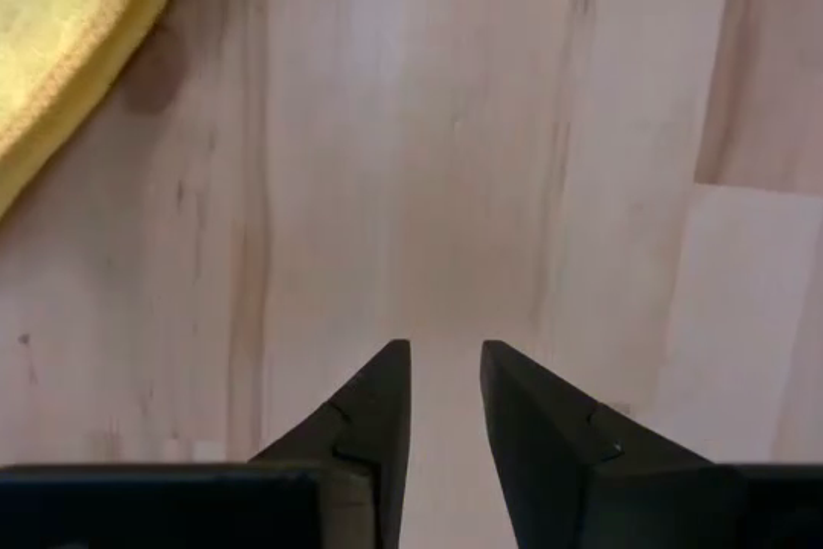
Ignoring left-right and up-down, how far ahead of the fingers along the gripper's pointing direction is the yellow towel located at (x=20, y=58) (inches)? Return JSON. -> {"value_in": 1.5}
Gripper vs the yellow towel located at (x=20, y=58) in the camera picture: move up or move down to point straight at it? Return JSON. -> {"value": "up"}
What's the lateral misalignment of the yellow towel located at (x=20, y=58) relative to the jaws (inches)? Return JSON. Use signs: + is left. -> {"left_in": 4.3}
